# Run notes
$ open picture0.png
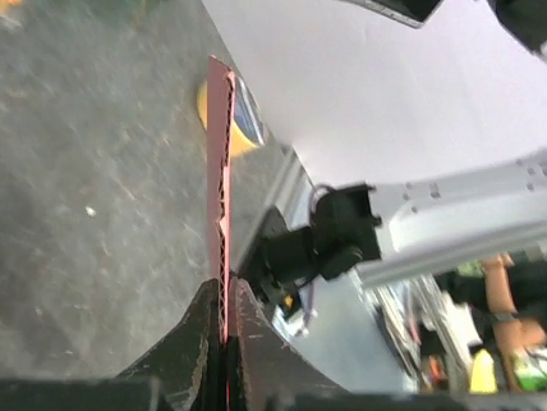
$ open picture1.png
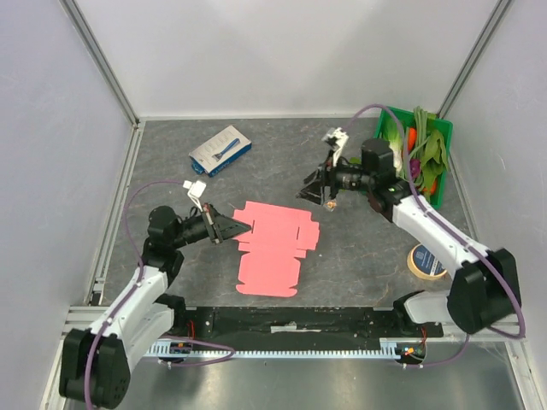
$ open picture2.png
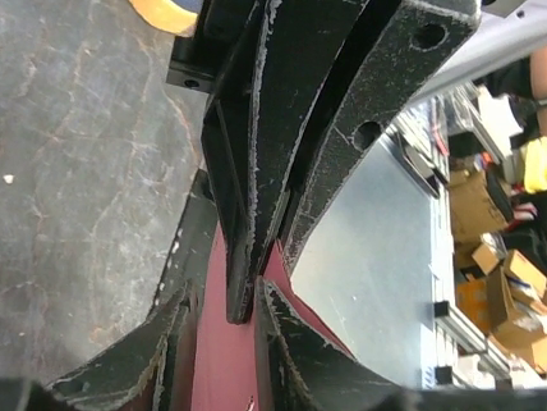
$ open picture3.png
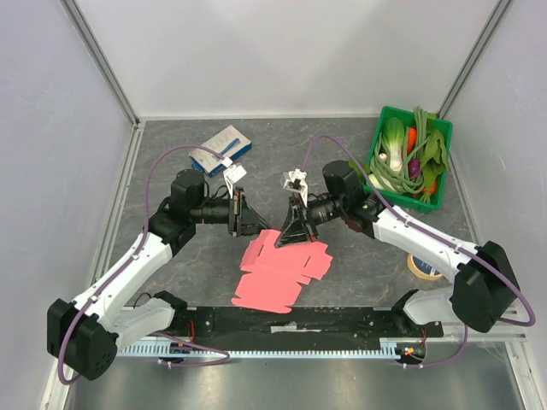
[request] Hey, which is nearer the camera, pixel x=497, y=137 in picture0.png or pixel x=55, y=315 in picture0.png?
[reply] pixel x=55, y=315 in picture0.png
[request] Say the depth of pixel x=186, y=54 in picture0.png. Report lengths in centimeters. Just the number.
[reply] 63.6
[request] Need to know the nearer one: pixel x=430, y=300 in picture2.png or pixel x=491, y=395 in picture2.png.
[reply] pixel x=491, y=395 in picture2.png
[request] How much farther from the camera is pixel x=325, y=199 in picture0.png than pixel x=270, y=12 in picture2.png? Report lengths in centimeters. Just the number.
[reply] 45.5
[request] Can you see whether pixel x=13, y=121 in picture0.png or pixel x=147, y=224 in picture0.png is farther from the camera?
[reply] pixel x=147, y=224 in picture0.png
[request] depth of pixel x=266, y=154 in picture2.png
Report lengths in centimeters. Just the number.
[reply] 14.5
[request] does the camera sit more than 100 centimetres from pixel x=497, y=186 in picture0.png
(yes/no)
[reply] No.
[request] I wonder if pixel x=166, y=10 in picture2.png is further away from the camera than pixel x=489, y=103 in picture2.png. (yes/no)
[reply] No.
